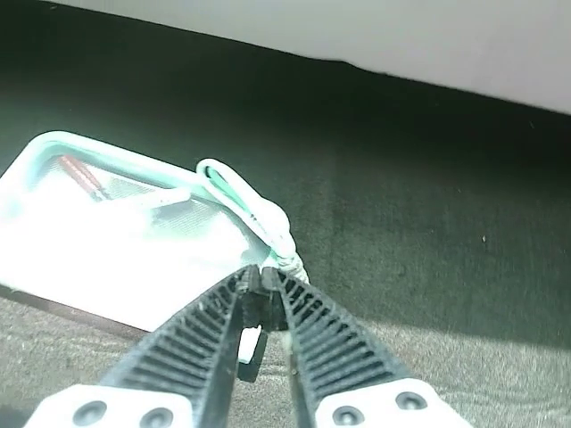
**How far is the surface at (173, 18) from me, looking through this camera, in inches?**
The range from the camera to the surface at (173, 18) is 15 inches.

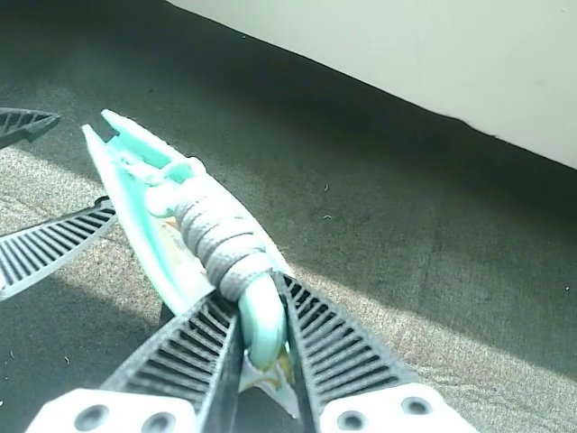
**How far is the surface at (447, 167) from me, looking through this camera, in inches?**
The range from the camera to the surface at (447, 167) is 18 inches.

